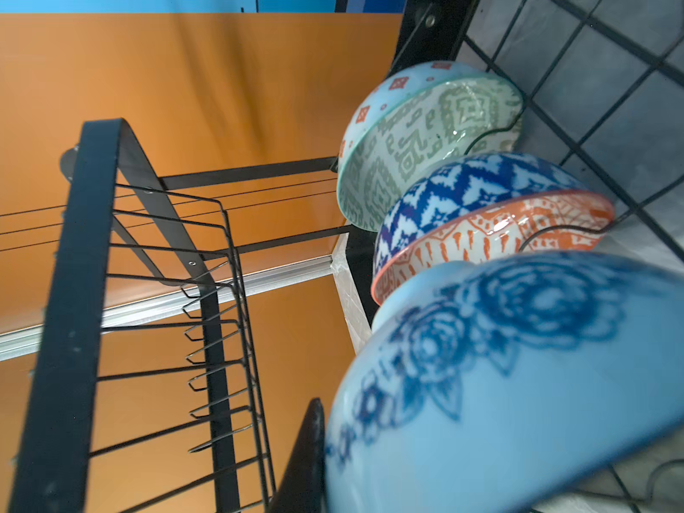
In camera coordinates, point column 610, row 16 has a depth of 5 inches.
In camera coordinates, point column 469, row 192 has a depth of 5 inches.
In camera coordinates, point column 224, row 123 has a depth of 12 inches.
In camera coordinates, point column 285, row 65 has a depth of 10 inches.
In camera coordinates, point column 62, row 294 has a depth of 4 inches.
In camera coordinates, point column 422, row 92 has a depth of 5 inches.
